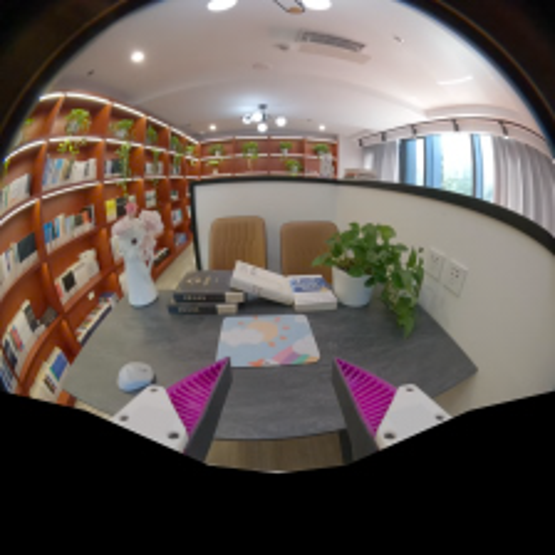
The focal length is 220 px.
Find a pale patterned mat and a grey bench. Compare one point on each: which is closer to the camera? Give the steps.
Pale patterned mat: pixel (268, 340), depth ~ 56.0 cm
Grey bench: pixel (149, 348), depth ~ 50.2 cm
Depths: 50.2 < 56.0
Answer: grey bench
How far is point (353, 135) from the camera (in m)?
3.74
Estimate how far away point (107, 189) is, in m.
1.60
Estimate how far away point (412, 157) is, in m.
2.77
